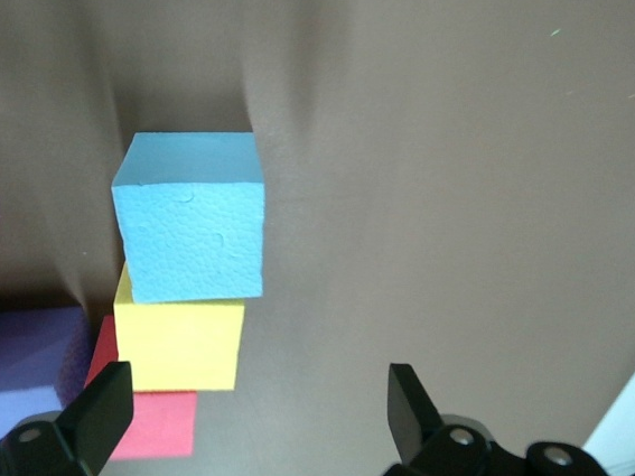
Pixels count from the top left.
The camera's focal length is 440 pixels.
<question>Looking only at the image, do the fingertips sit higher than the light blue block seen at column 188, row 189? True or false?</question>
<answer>false</answer>
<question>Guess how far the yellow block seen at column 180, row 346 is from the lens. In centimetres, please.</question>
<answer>21.6 cm</answer>
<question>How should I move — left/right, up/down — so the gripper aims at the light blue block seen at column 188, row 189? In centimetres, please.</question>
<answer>left 2.8 cm and up 7.5 cm</answer>
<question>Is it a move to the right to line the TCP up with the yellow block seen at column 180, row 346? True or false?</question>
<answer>false</answer>
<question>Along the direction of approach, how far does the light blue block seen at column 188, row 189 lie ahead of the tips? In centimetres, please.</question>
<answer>1.0 cm</answer>
